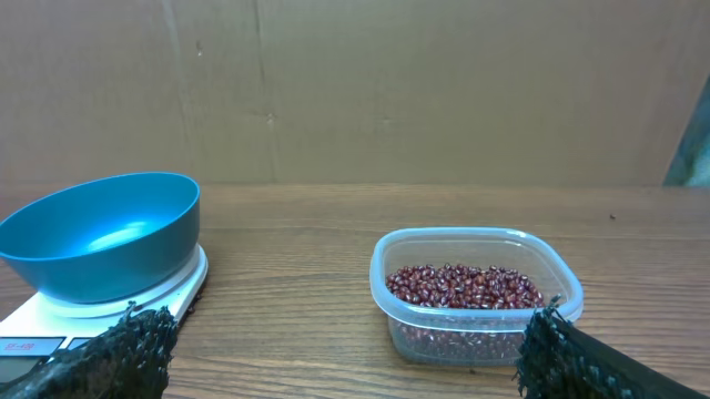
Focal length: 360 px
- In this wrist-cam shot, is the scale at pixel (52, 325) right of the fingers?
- No
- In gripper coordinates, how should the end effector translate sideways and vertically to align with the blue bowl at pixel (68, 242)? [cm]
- 29.7 cm left / 12.5 cm down
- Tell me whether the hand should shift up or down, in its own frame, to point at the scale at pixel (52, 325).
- Down
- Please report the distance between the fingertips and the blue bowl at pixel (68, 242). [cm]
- 40.4 cm
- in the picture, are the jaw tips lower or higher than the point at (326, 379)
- Higher
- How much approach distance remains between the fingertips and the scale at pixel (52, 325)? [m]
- 0.165 m
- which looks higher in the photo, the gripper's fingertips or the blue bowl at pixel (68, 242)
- The blue bowl at pixel (68, 242)
